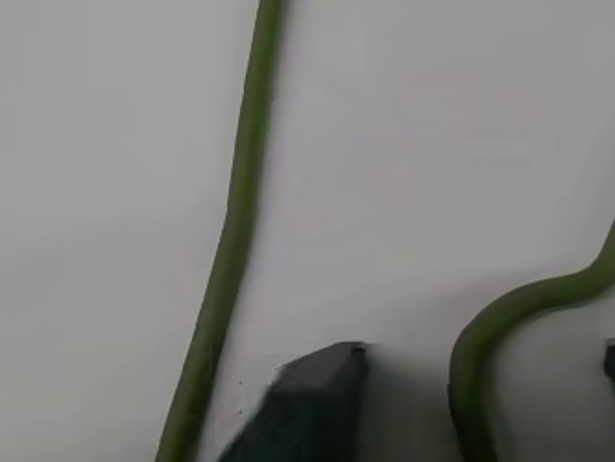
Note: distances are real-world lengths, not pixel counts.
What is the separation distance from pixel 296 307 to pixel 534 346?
3.5cm

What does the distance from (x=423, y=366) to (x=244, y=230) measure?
0.113 feet

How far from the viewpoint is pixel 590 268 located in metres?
0.100

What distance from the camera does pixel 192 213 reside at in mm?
116

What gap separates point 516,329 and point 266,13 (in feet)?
0.223

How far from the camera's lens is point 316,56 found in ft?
0.411

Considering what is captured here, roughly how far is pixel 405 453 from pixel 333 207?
0.128 feet

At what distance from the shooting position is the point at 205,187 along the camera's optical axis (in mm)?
118

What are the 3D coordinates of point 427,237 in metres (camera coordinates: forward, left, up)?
(0.108, -0.018, -0.001)

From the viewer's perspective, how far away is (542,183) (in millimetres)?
108

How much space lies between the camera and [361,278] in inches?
4.23

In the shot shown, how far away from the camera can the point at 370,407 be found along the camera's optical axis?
9.9 centimetres

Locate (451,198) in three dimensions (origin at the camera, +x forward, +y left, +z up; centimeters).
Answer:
(11.0, -2.2, 0.5)

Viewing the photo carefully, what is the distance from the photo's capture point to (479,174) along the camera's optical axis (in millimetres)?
110

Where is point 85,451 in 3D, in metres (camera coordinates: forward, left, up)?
(0.104, 0.031, -0.031)

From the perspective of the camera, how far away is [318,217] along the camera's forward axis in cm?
11.3
